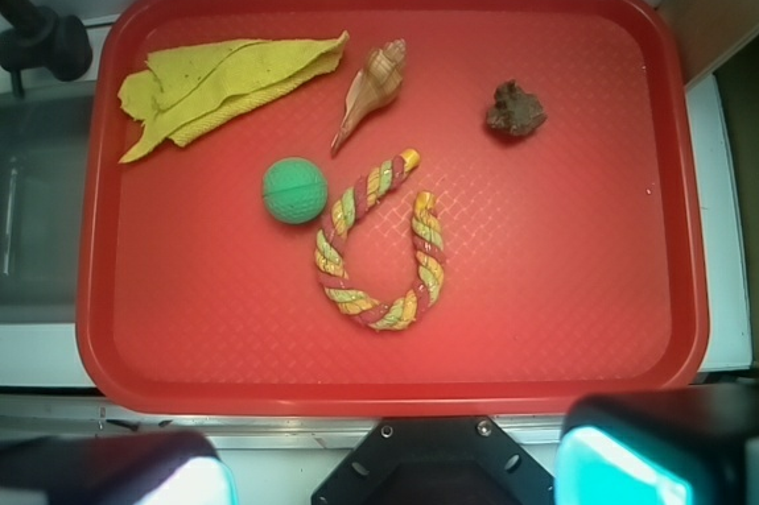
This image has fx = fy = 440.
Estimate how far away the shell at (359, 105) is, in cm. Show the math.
Physical size ≈ 8.0 cm
Edges: (331, 144), (405, 46)
Apparent size = sqrt((405 - 331)^2 + (144 - 46)^2) = 123 px
Depth = focal length * physical size / apparent size = 440 * 8.0 / 123 = 28.6 cm
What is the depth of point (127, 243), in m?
0.29
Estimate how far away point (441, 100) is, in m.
0.30
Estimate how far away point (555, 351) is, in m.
0.29
